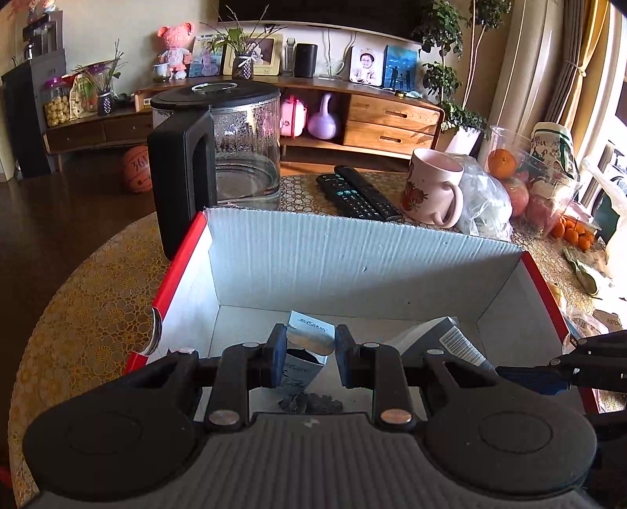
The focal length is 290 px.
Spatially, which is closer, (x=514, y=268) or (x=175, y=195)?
(x=175, y=195)

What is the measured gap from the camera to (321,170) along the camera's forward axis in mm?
1543

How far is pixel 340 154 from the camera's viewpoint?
5.100ft

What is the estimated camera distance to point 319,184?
1.501 ft

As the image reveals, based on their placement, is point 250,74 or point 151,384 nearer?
point 151,384

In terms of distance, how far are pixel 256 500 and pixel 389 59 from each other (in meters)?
1.905

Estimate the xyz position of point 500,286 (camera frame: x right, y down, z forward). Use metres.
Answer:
(0.184, 0.025, 0.241)

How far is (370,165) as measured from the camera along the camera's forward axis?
1.570m

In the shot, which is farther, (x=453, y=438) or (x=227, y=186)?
(x=227, y=186)

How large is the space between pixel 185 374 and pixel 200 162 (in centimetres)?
18.1

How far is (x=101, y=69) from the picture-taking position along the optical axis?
118.9cm

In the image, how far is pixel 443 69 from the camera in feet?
4.186

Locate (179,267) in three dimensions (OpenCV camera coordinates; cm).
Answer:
(-7.9, 0.4, 16.5)

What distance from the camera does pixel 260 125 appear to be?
0.815 ft

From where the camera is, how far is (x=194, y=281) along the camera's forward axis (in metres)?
0.194

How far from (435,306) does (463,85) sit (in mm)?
1701

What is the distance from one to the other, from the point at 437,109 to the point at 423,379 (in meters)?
1.614

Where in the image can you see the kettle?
(219, 149)
